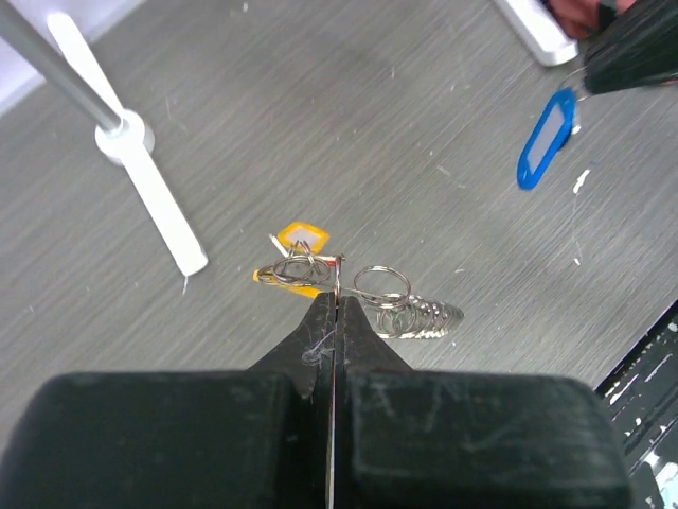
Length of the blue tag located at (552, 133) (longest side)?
approximately 5 cm

